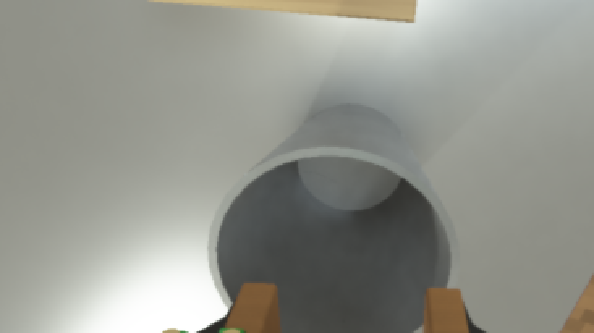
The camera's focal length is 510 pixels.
1. Between the cup located at (337,236) and the spot at (415,147), what's the distance? A rough figure will do.
about 6 cm
2. Compute the norm of the vector from the spot at (403,89) to the spot at (104,177). A rough figure will do.
about 16 cm
3. What's the depth to the spot at (403,89)? A rough figure will do.
about 24 cm
4. Can you tell me which is farther away, the spot at (183,222) or the spot at (403,196)?
the spot at (183,222)
5. the depth at the spot at (415,147)? A rough figure will do.
about 25 cm
